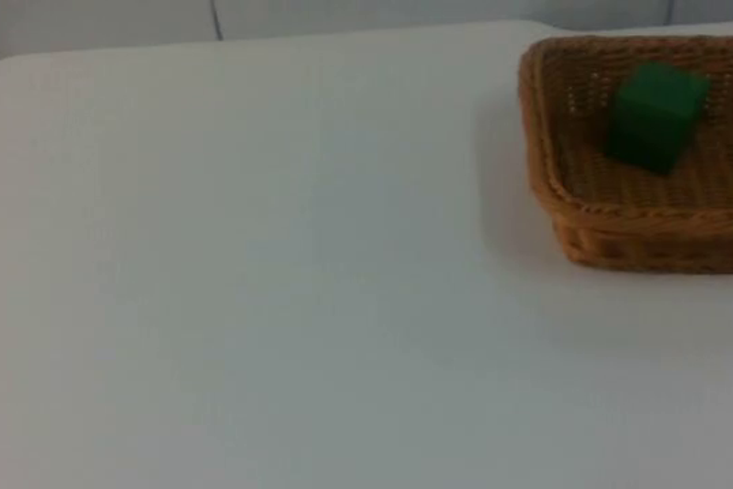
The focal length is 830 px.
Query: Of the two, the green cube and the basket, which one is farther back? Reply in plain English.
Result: For the green cube versus the basket, the deeper object is the green cube.
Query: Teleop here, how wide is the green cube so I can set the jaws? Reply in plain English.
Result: To fit around the green cube, the fingers should spread 54 millimetres.
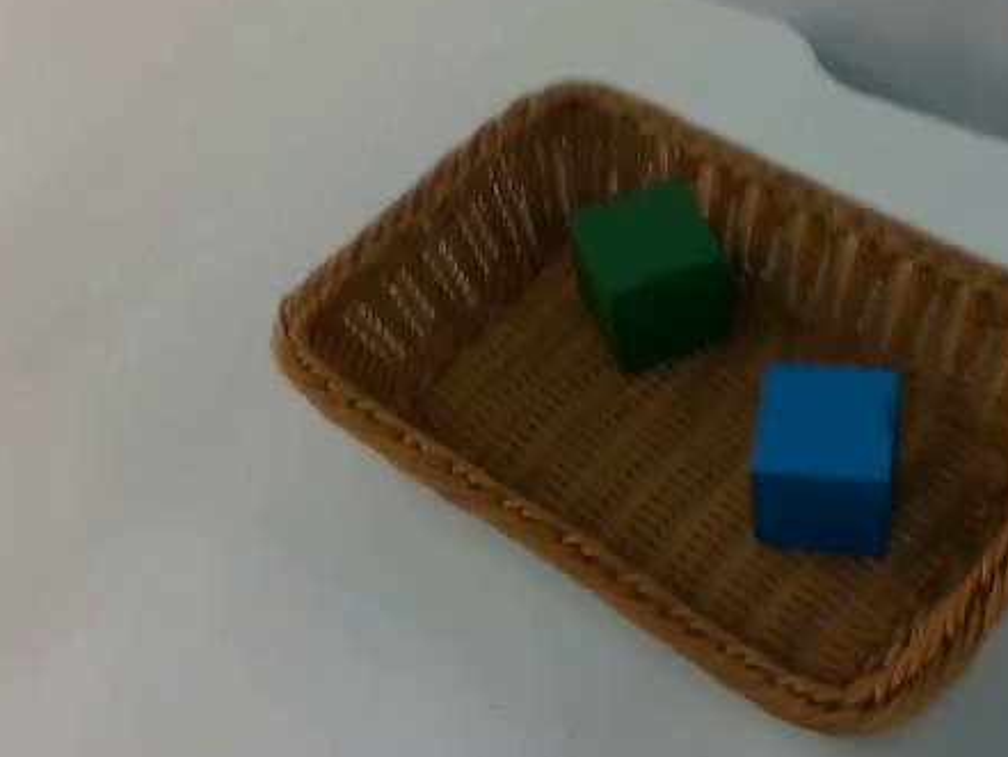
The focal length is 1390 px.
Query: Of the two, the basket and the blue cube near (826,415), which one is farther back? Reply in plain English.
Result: For the basket versus the blue cube near (826,415), the deeper object is the basket.
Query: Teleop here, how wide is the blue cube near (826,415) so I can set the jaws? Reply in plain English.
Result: To fit around the blue cube near (826,415), the fingers should spread 49 millimetres.
